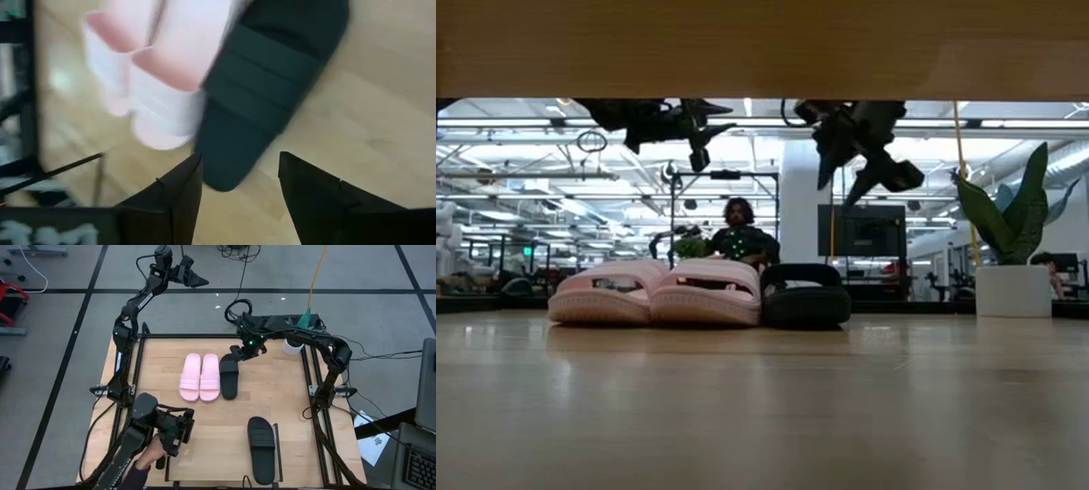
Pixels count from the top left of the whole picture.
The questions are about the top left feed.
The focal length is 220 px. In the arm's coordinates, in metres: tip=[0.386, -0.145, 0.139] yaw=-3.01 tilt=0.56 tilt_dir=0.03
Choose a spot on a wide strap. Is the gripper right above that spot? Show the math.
Wide strap: pixel (264, 66)
Spot straight below the gripper: (289, 119)
Gap right in the picture ≈ -0.025 m
Gap up in the picture ≈ 0.043 m
Picture right, in the arm's axes = (cos(yaw), sin(yaw)) = (cos(-3.01), sin(-3.01)) = (-0.991, -0.131)
Picture up, in the arm's axes = (-sin(yaw), cos(yaw)) = (0.131, -0.991)
Move = gap right × picture right + gap up × picture up = -0.025 × (-0.991, -0.131) + 0.043 × (0.131, -0.991) = (0.030, -0.039) m
New position = tip + move = (0.386, -0.145) + (0.030, -0.039) = (0.416, -0.184) m
Distance to move = √(0.030² + (-0.039)²) = 0.049 m
Lined up (within 0.02 m)? 0.049 ≥ 0.02, so no
